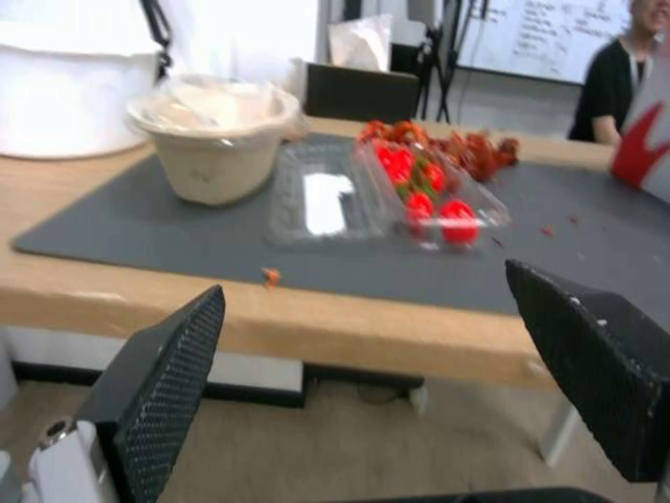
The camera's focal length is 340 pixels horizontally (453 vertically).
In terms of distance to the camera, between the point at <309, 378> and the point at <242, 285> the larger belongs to the point at <309, 378>.
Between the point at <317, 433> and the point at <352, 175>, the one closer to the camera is the point at <352, 175>.
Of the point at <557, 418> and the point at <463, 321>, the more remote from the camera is the point at <557, 418>.
